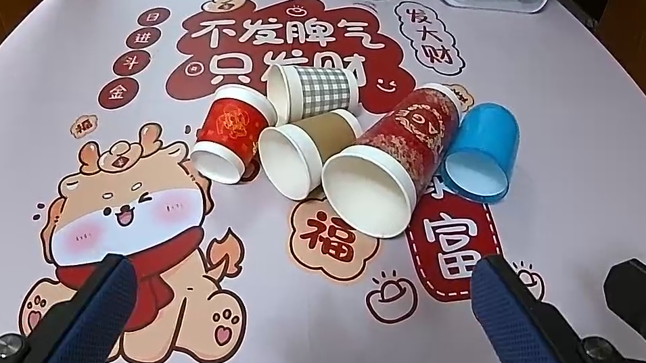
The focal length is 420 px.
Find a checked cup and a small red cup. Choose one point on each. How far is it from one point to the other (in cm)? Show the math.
Checked cup: pixel (314, 98), depth ≈ 43.0 cm
Small red cup: pixel (229, 135), depth ≈ 38.0 cm
Gap across the image ≈ 8.9 cm
Depth gap = 43.0 − 38.0 = 5.0 cm
Straight-line distance = √(gap across the image² + depth gap²) = √(8.9² + 5.0²) = 10.2 cm
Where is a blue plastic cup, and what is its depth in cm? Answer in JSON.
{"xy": [480, 153], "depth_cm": 36.9}
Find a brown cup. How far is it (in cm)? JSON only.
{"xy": [306, 149], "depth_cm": 35.9}
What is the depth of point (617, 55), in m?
1.760
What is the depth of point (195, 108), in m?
0.488
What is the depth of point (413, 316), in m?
0.317
